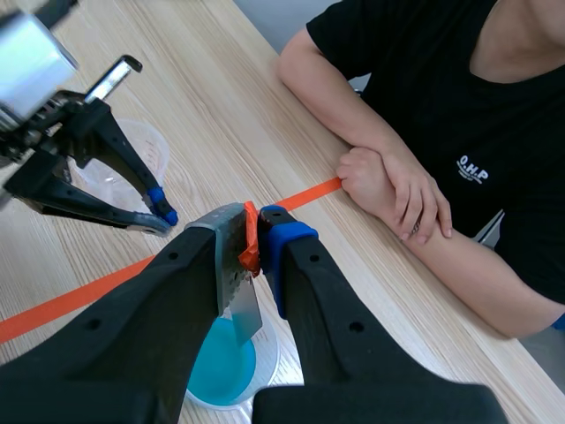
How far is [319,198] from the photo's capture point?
0.528 m

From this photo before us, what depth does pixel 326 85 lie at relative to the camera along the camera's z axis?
1.880 feet

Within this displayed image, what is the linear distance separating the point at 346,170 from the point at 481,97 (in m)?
0.216

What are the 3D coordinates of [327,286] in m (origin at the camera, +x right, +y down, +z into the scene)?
(0.009, 0.017, 0.078)

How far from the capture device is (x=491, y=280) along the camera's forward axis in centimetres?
47.4

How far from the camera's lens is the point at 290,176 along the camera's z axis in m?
0.532

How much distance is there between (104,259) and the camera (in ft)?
1.229

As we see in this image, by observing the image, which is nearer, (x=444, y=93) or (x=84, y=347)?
(x=84, y=347)

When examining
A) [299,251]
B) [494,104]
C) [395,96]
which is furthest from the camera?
[395,96]

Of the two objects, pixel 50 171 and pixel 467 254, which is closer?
pixel 50 171

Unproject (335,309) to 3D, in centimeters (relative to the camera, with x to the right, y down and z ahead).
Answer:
(1.0, 2.0, 7.1)

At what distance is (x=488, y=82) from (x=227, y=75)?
0.410 m

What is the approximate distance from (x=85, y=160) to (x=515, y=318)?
55.1 cm

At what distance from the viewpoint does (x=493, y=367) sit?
47.3 cm

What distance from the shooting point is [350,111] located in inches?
22.12

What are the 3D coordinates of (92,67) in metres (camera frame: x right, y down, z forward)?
(-0.291, -0.213, 0.509)

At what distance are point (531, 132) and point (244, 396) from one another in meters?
0.489

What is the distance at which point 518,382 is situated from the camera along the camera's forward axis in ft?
1.555

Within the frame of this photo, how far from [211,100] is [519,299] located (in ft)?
1.774

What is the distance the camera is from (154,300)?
72mm

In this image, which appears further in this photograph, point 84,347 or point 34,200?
point 34,200

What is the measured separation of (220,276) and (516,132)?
52.2 centimetres

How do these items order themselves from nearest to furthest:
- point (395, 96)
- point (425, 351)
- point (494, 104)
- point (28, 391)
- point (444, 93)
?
point (28, 391) → point (425, 351) → point (494, 104) → point (444, 93) → point (395, 96)
